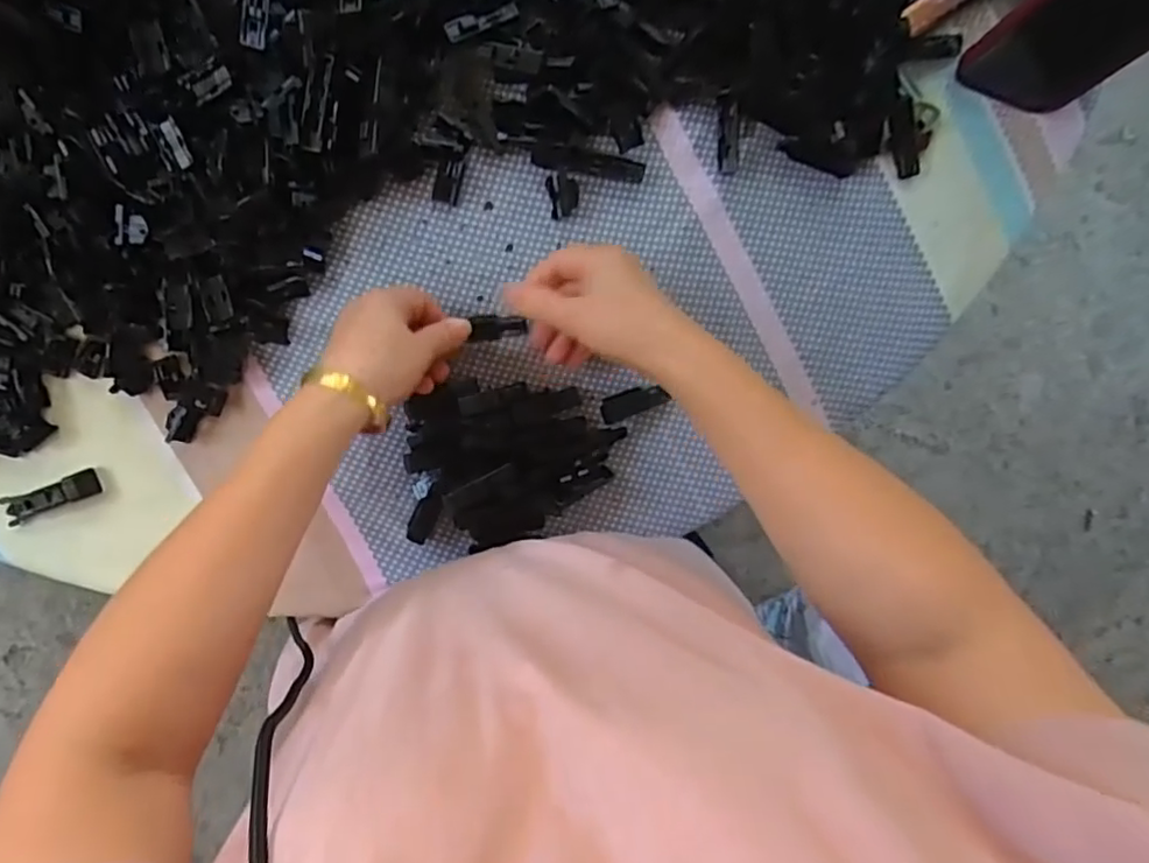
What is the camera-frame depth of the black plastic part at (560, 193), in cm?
46.2
